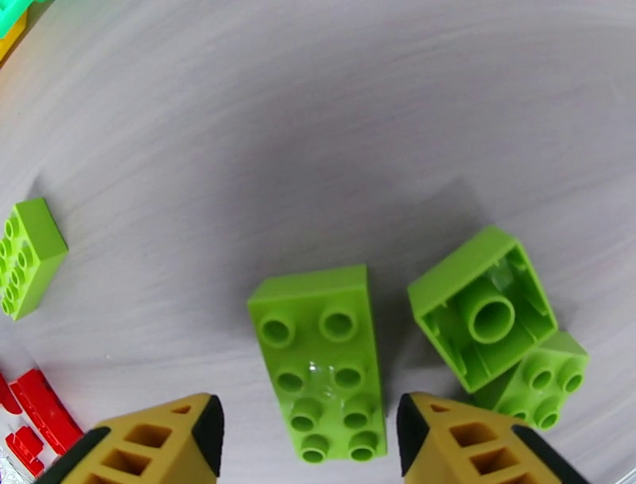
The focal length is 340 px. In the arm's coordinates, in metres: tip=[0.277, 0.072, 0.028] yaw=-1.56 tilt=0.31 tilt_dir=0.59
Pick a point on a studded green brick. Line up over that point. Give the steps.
Studded green brick: pixel (320, 350)
Where the gripper would land: (323, 411)
Error right in the image ≈ -0.001 m
Error up in the image ≈ 0.023 m
Image right, in the arm's axes = (cos(yaw), sin(yaw)) = (cos(-1.56), sin(-1.56)) = (0.011, -1.000)
Image up, in the arm's axes = (-sin(yaw), cos(yaw)) = (1.000, 0.011)
Move = error right × image right + error up × image up = -0.001 × (0.011, -1.000) + 0.023 × (1.000, 0.011) = (0.023, 0.001) m
Target = tip + move = (0.277, 0.072) + (0.023, 0.001) = (0.300, 0.073) m
Distance to move = √(0.023² + 0.001²) = 0.023 m
Lined up before the move (within 0.02 m)? 0.023 ≥ 0.02, so no
